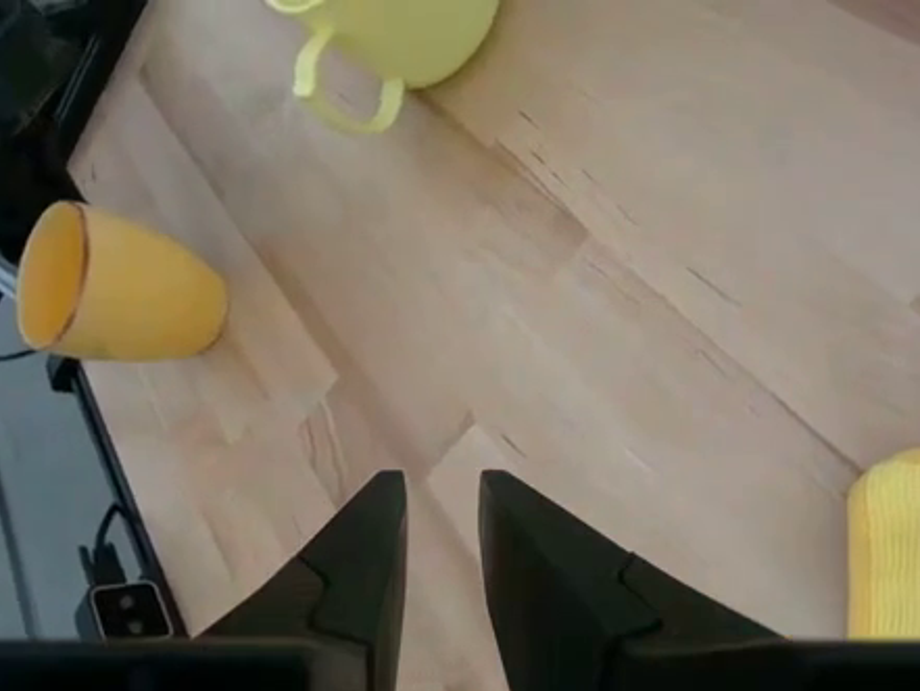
(1) Picture this frame reflected across its vertical center line. On which side of the orange cup, right or left, does the looped handle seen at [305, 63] land? Answer in JSON.
Solution: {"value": "left"}
(2) If the image gets a direction arrow showing which way the orange cup must move to reach the gripper, does it point right or left? Answer in JSON.
Solution: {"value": "right"}
(3) If you stood opposite the camera facing the lens, which side is the looped handle on, left or right? Answer in JSON.
Solution: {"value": "right"}
(4) If the picture loses rows of pixels from its bottom, does the orange cup outlast the yellow-green mug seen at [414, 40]? Answer in JSON.
Solution: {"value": "no"}
